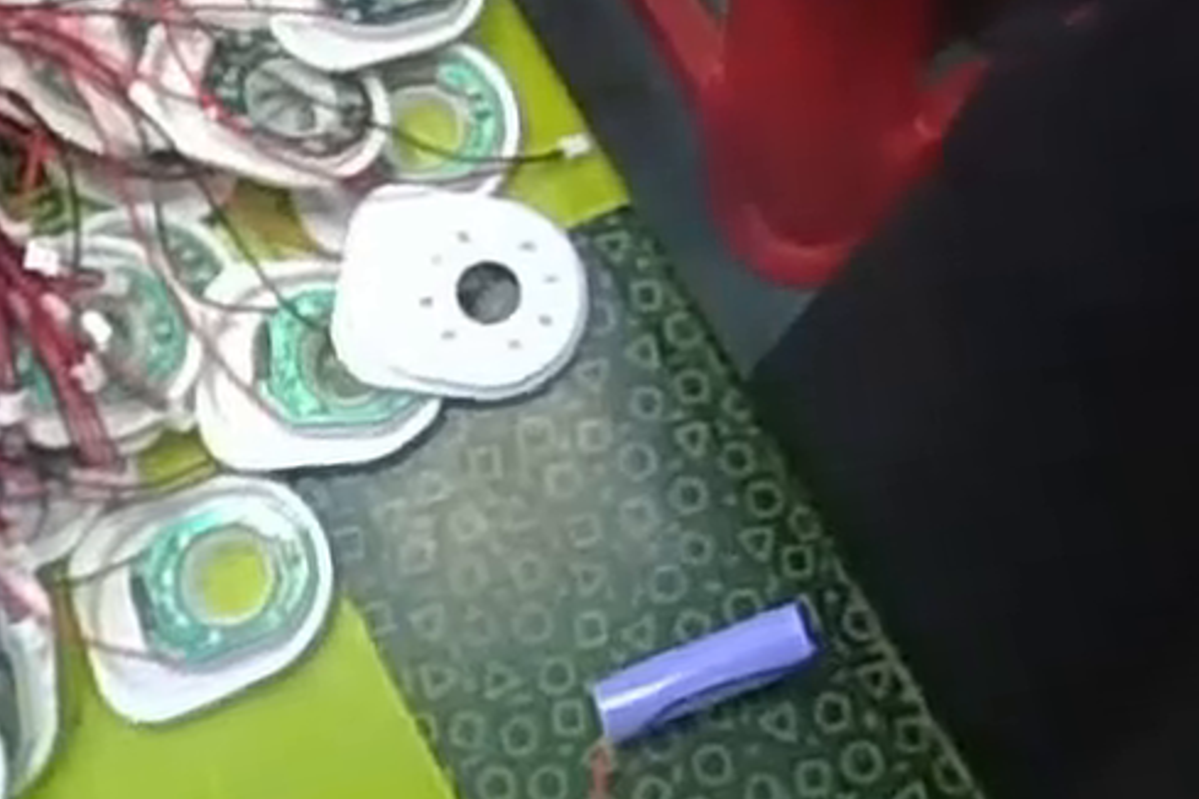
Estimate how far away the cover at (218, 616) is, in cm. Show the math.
Endpoints: (79, 637), (331, 552)
Real size ≈ 6.0 cm
Size in pixels = √((331 - 79)² + (637 - 552)²) = 266 px
Focal length ≈ 1960 px
Depth = focal length · real size / size in pixels = 1960 · 6.0 / 266 = 44.2 cm
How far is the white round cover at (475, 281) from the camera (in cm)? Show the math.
Endpoints: (333, 297), (589, 297)
Real size ≈ 6.0 cm
Size in pixels = 589 - 333 = 256 px
Depth = focal length · real size / size in pixels = 1960 · 6.0 / 256 = 45.9 cm
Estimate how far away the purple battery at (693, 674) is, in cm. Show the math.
Endpoints: (595, 718), (818, 628)
Real size ≈ 5.3 cm
Size in pixels = √((818 - 595)² + (718 - 628)²) = 240 px
Depth = focal length · real size / size in pixels = 1960 · 5.3 / 240 = 43.3 cm
